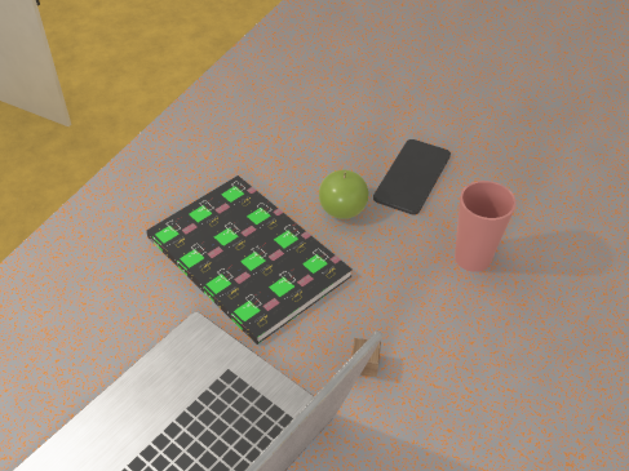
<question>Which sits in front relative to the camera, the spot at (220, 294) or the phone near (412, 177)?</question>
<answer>spot at (220, 294)</answer>
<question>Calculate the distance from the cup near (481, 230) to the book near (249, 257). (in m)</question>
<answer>0.308</answer>
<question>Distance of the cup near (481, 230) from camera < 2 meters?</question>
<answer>Yep.</answer>
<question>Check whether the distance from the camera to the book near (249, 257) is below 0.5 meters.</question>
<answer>Nope.</answer>
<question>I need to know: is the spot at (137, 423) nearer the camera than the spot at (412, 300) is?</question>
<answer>Yep.</answer>
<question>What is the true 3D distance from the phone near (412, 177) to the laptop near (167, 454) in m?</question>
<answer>0.558</answer>
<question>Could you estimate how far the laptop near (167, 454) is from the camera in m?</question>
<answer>0.874</answer>
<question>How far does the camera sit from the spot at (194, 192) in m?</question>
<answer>1.173</answer>
